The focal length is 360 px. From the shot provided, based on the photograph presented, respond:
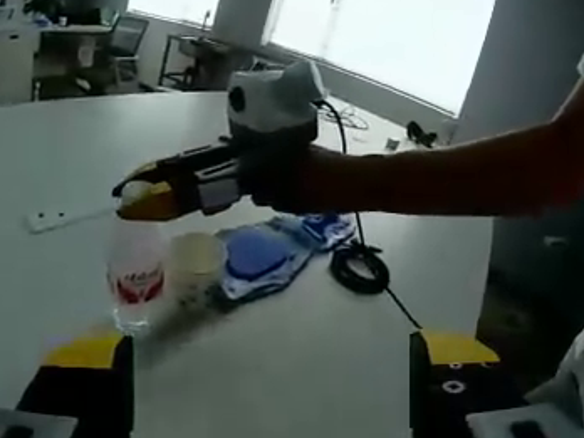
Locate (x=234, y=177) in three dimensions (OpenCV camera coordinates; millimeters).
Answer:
(-46, -33, 277)

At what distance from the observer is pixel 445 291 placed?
0.605 m

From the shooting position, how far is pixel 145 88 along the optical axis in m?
2.935

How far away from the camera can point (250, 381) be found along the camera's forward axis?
35.0 centimetres

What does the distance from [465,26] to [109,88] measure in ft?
9.439

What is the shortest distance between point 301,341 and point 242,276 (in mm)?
124

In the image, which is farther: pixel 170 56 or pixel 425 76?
pixel 170 56

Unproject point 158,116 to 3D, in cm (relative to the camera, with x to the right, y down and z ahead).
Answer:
(-39.2, -29.6, 95.5)

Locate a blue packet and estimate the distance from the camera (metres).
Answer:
(259,257), 0.522 metres

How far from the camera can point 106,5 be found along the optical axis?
387.8cm

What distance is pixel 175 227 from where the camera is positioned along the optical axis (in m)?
0.540

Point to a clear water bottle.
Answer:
[136,276]

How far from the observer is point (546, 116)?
5.741 ft

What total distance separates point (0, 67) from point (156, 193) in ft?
10.016

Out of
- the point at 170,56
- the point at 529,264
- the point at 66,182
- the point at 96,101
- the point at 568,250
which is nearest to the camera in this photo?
the point at 66,182

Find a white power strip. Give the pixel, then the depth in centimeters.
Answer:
(61, 219), 45.6 centimeters

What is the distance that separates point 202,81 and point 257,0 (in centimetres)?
89.7

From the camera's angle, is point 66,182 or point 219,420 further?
point 66,182

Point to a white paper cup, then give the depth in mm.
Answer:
[193,260], 373 mm

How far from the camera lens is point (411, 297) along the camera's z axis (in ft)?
1.841

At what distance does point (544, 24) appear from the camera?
155.1 cm

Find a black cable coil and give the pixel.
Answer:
[359, 271]
